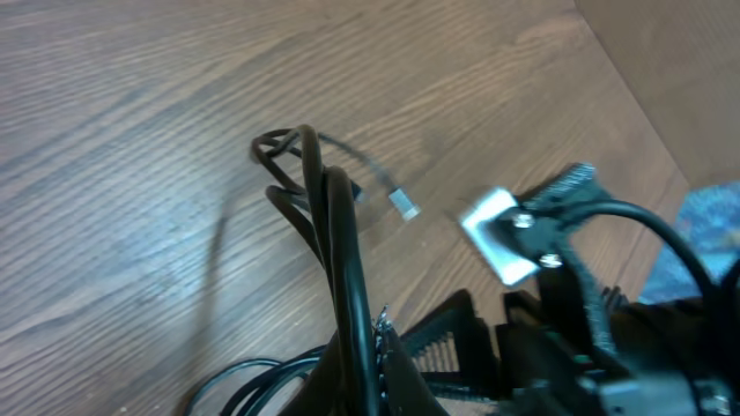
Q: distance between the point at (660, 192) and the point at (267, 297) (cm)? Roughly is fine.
73 centimetres
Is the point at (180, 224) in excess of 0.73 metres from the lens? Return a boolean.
false
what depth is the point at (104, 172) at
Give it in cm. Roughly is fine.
28 centimetres
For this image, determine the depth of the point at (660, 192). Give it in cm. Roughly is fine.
68 centimetres
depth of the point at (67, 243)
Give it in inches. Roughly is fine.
10 inches
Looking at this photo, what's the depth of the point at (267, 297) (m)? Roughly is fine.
0.31 metres
